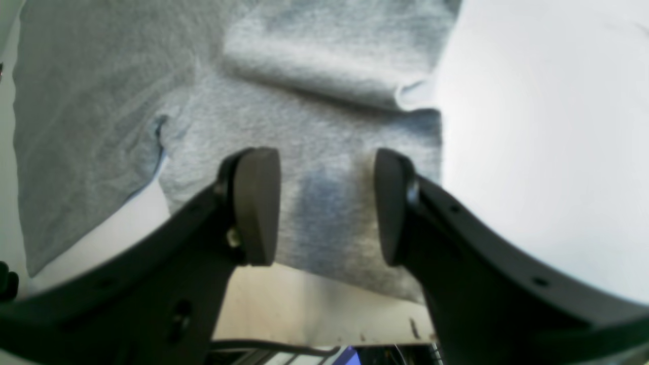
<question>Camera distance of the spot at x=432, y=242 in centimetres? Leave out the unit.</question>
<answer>7.4</answer>
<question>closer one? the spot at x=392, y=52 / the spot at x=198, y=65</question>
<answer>spot at x=392, y=52</answer>
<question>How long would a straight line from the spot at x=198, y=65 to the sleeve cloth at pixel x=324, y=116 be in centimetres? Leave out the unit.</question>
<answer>11.1</answer>
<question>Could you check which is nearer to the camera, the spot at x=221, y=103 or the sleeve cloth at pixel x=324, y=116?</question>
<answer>sleeve cloth at pixel x=324, y=116</answer>
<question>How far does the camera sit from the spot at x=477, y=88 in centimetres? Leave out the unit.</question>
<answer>11.0</answer>
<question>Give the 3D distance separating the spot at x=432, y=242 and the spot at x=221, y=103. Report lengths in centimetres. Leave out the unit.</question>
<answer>15.9</answer>
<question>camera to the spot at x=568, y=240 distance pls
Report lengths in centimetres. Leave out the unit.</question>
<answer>9.9</answer>
